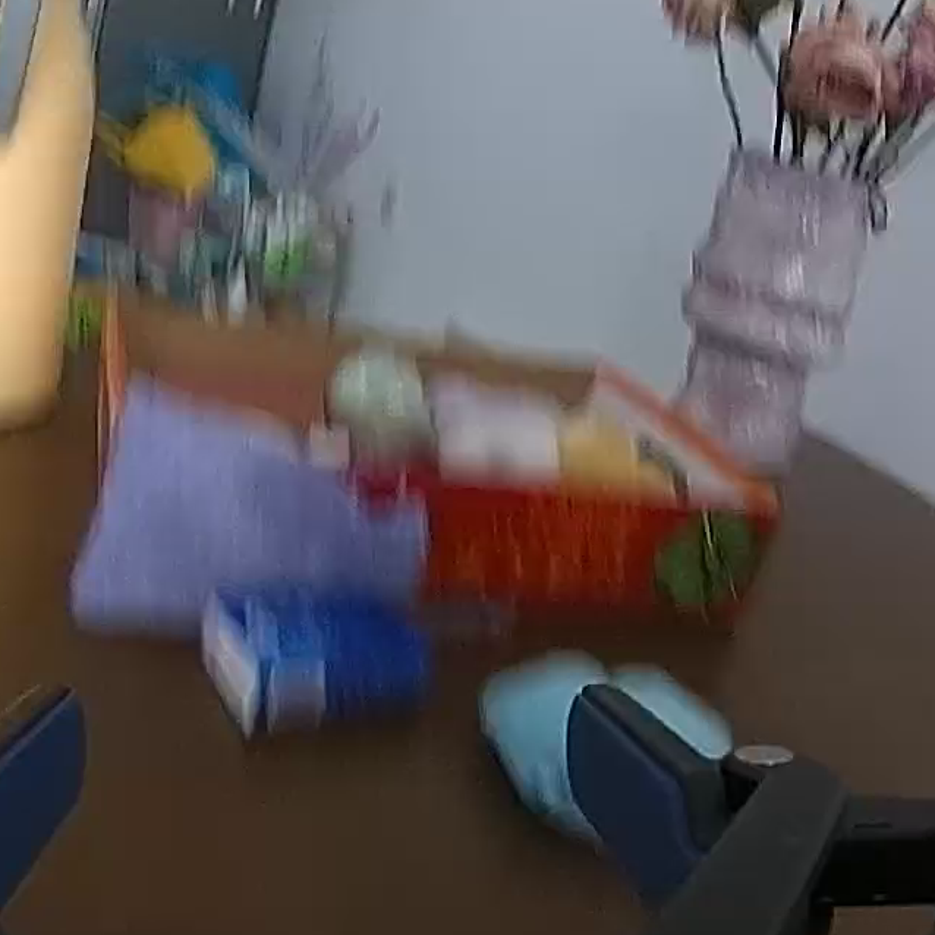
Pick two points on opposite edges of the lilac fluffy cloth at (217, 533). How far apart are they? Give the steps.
True size ≈ 13.0 cm
Opposite edges: (100, 500), (415, 590)
Apparent size = √((415 − 100)² + (590 − 500)²) = 328 px
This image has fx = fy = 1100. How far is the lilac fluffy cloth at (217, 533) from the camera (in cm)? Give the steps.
Depth = focal length × true size ÷ apparent size = 1100 × 13.0 ÷ 328 = 43.6 cm
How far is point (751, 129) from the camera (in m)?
1.174
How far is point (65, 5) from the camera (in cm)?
56.4
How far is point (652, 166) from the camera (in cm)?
133.8
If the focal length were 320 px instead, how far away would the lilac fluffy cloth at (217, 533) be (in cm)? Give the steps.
Depth = focal length × true size ÷ apparent size = 320 × 13.0 ÷ 328 = 12.7 cm
